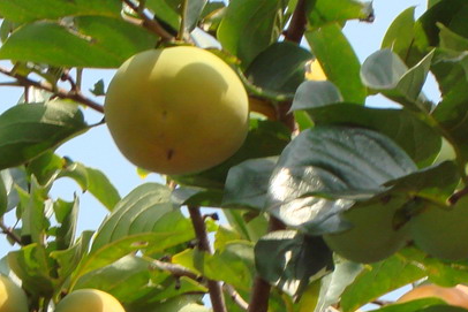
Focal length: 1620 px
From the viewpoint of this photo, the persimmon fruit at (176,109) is 78.6cm away.
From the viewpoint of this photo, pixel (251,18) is 82.3cm away.
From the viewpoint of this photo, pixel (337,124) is 76.1cm away.
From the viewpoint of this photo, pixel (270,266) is 79.6cm away.
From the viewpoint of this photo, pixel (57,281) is 93.6cm away.
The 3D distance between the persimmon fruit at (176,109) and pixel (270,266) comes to 8.9cm.
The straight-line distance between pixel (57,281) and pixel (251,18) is 20.4cm.
